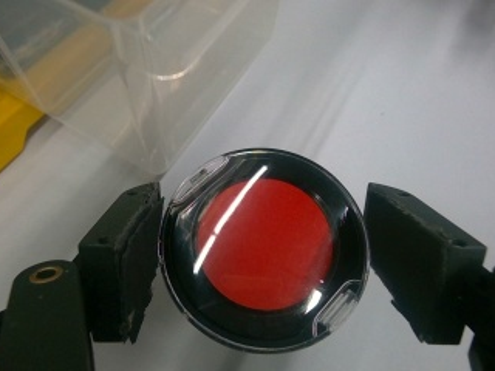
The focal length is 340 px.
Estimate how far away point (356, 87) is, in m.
0.219
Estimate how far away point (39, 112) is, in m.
0.177
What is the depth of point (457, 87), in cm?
22.3
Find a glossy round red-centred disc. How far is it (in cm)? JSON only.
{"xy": [263, 246], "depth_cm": 8.6}
